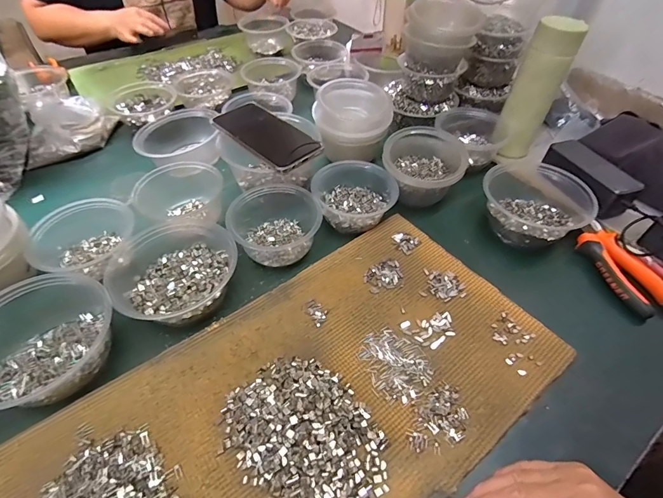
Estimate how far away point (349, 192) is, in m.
0.486
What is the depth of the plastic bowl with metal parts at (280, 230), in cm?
46.5
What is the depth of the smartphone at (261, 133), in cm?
49.9
